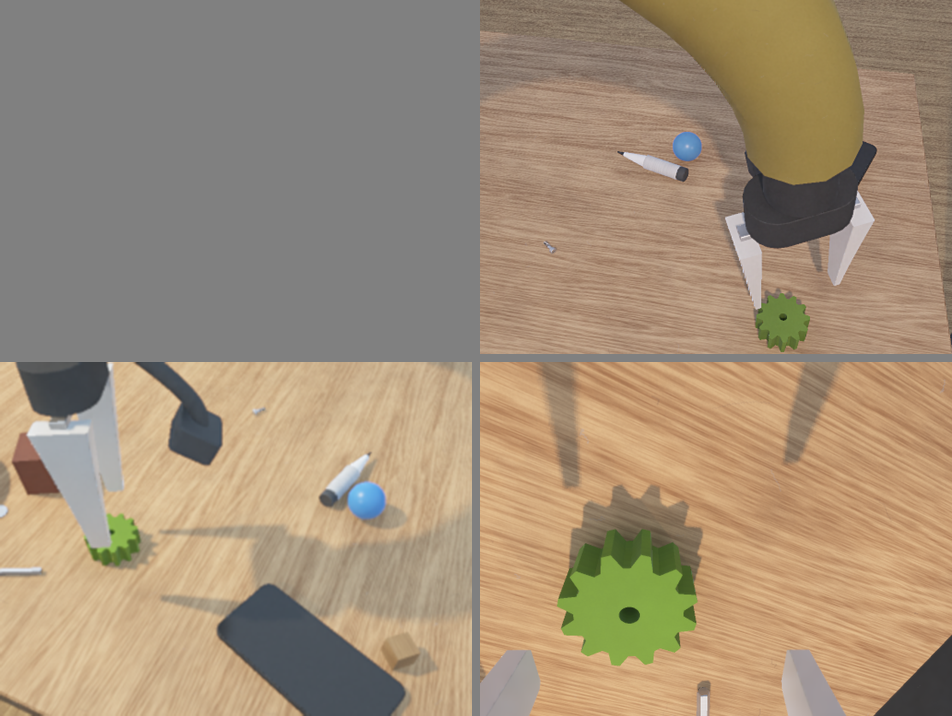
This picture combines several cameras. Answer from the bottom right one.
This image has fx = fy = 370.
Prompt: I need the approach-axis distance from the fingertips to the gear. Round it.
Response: 3 cm.

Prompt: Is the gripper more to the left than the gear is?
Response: No.

